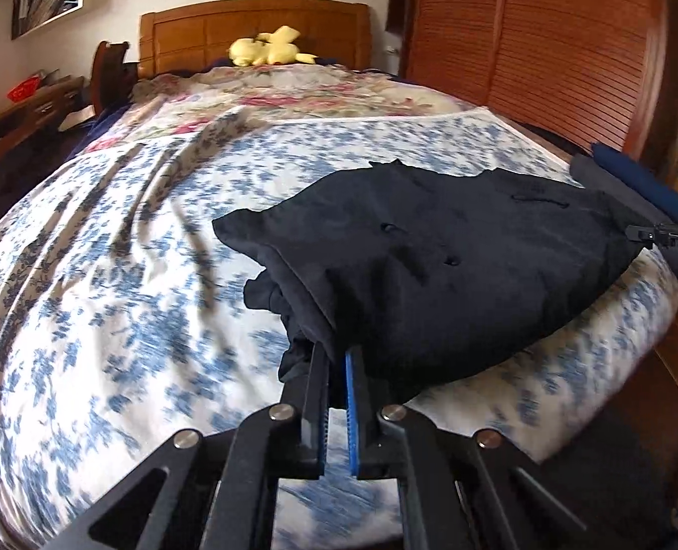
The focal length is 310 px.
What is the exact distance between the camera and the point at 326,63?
1.453 meters

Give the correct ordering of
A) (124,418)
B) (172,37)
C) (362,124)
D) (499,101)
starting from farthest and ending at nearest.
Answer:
(172,37)
(499,101)
(362,124)
(124,418)

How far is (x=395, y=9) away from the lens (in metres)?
1.493

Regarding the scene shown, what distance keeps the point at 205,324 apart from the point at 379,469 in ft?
0.654

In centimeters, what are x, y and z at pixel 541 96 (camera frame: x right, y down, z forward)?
(74.2, -65.3, 80.6)

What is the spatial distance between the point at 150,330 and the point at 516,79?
134.8 cm

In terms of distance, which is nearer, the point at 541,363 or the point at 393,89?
the point at 541,363

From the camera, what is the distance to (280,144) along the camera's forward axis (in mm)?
576

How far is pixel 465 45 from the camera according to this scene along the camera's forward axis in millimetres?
1055

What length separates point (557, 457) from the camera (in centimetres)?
16.3

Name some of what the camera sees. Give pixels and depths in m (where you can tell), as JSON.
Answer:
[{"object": "yellow plush toy", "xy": [268, 46], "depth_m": 1.333}, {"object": "blue-flowered bedspread", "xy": [90, 290], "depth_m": 0.250}, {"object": "black garment", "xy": [441, 269]}, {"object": "wooden headboard", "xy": [251, 29], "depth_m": 1.334}, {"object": "slatted wooden wardrobe", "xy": [542, 39]}]

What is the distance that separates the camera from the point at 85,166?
491 millimetres

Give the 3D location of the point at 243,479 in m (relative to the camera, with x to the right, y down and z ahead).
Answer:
(-0.019, 0.042, 0.051)

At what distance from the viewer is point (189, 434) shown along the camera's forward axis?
0.205 ft

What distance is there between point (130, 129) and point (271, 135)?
51.1cm

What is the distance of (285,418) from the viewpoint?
71mm

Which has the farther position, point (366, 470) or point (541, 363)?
point (541, 363)

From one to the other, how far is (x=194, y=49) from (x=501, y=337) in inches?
77.83
